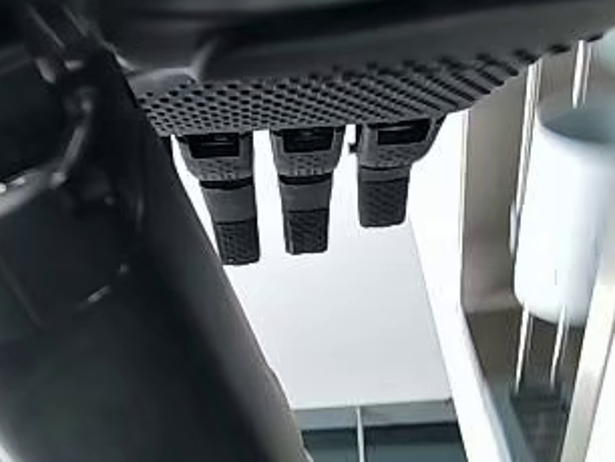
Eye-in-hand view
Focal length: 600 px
Point (489, 77) — depth? 7.6 centimeters
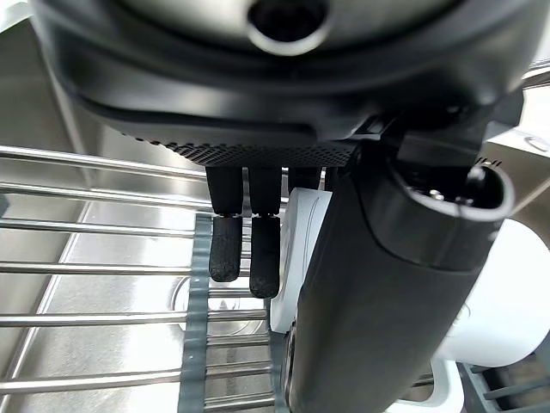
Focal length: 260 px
Point (400, 317) — depth? 6.8 centimeters
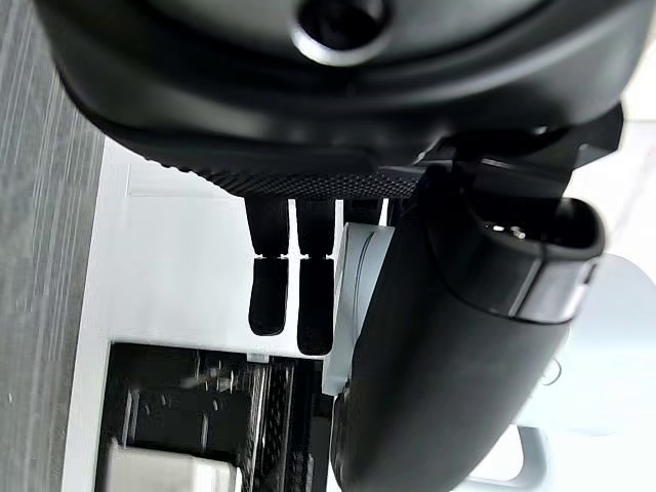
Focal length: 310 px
Point (458, 264) — depth? 5.6 centimeters
